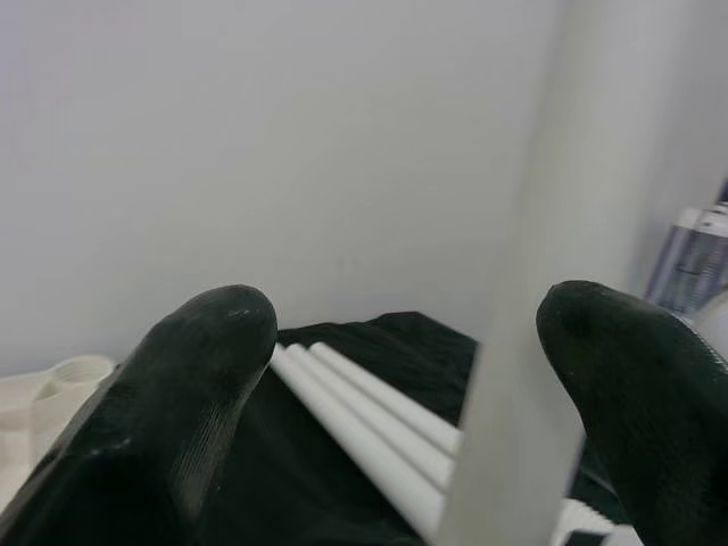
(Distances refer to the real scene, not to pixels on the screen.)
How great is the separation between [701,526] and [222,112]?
1.759ft

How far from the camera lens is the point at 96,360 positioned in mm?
514

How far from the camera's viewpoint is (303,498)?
15.73 inches

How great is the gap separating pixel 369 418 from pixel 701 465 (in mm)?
427

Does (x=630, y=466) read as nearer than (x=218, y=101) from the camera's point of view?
Yes

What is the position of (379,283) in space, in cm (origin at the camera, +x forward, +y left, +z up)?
(79.1, -1.6, -2.0)

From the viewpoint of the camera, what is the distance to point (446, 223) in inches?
32.99

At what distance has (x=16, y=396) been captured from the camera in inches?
16.90

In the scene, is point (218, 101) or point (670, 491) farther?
point (218, 101)

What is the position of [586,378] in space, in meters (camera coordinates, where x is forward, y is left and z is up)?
(0.084, -0.039, -0.019)

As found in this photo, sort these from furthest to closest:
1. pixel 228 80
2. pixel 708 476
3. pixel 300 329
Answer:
pixel 300 329, pixel 228 80, pixel 708 476

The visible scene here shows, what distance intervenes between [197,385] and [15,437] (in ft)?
1.44

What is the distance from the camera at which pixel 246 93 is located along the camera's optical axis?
1.703 feet

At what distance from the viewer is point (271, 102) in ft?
1.78

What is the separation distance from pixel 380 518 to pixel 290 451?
111mm

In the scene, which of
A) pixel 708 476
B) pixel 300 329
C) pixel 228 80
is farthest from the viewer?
pixel 300 329

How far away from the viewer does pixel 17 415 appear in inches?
16.02

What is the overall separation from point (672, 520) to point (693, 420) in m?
0.01

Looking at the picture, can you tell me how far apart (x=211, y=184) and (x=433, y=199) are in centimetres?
39.4

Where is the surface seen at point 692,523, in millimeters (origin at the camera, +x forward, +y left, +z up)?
(62, -43, -34)

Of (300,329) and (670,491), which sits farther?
(300,329)

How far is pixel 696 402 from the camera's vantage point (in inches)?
2.45

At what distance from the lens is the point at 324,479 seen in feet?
1.38
